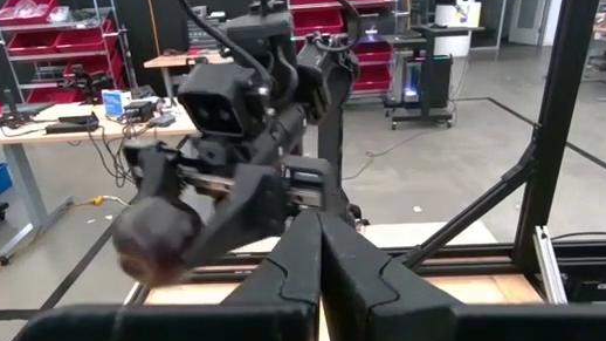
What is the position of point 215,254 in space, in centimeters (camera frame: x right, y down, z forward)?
(-5.5, 5.3, 23.7)

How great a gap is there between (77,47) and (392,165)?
379.7 centimetres

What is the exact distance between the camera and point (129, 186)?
3.04 m

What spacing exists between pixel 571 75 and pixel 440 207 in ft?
6.96

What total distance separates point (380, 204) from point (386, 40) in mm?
2011

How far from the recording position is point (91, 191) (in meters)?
2.98

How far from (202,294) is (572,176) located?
3120 mm

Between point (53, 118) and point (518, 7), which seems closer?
point (53, 118)

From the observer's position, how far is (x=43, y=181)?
318.6 cm

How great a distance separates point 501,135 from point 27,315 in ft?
12.91

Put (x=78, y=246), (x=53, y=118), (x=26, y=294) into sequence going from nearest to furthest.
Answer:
(x=26, y=294) < (x=53, y=118) < (x=78, y=246)

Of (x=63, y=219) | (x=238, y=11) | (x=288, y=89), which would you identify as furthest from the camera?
(x=238, y=11)

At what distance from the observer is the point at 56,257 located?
2233mm

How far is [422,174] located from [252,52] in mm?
2924

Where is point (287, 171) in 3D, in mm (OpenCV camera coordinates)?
(-12, 1, 277)

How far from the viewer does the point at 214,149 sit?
0.959 ft

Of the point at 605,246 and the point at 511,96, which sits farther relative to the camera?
the point at 511,96

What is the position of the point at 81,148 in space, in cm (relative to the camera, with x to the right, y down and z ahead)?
(-234.5, -23.5, 386.4)

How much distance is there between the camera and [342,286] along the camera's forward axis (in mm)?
77

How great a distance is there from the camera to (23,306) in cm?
186.3

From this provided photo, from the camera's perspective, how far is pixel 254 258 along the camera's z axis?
0.79 meters

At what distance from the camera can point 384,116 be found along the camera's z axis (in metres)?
4.42

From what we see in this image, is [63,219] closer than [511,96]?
Yes
